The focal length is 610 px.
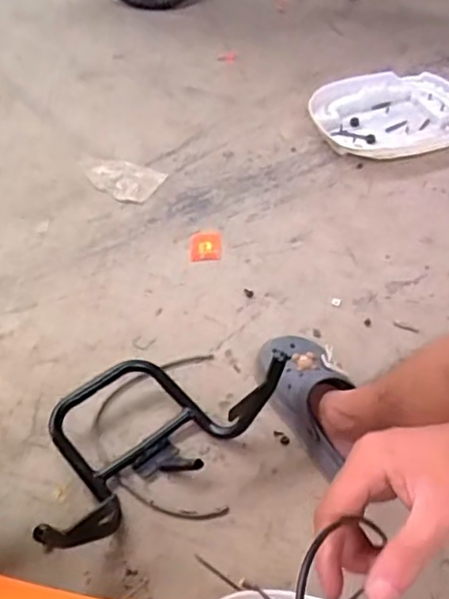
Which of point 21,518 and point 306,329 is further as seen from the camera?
point 306,329

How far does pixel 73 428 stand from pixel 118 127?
71.5cm

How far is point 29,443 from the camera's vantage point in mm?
862

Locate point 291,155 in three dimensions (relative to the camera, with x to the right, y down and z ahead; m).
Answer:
(0.141, -0.275, 1.265)

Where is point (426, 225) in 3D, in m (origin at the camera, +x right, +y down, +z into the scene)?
(0.370, -0.131, 1.104)

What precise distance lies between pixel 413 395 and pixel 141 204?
0.758m

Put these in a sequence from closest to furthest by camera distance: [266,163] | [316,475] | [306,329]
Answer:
[316,475] < [306,329] < [266,163]

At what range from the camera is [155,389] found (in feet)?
2.924

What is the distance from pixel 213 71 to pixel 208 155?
30.8cm

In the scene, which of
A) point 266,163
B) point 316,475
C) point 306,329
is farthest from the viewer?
point 266,163

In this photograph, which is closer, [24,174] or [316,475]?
[316,475]

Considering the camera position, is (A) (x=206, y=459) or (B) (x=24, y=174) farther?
(B) (x=24, y=174)

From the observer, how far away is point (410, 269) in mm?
1033

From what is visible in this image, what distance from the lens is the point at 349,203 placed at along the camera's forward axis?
1.154 metres

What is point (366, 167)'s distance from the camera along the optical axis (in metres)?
1.231

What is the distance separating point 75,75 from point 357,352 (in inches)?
36.94

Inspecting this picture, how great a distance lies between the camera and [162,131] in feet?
4.430

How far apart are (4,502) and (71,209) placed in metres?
0.571

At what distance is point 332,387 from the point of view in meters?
0.784

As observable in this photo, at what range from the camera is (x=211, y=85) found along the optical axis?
146.2 centimetres

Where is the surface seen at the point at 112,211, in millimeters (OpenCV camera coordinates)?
(-186, -145, 1183)

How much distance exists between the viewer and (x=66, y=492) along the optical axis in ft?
2.641

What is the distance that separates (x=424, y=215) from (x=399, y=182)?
0.105 metres
